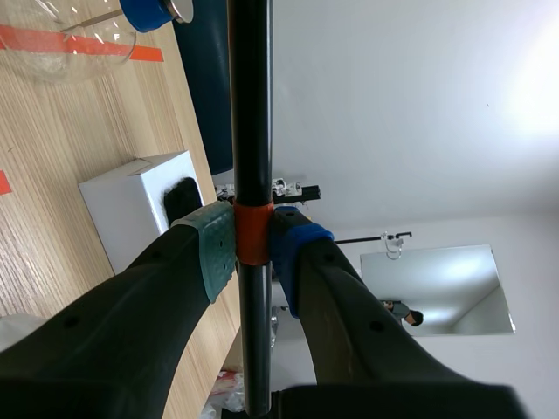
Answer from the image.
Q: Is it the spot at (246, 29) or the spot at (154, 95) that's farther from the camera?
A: spot at (154, 95)
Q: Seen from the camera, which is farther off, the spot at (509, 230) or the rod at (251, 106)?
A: spot at (509, 230)
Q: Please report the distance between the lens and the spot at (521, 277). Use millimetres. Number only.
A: 2223
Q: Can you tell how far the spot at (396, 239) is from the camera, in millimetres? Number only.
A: 2523
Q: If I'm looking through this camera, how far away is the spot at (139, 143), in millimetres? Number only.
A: 459
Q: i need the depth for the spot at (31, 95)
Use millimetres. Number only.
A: 311
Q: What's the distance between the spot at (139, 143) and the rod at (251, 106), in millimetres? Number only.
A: 402
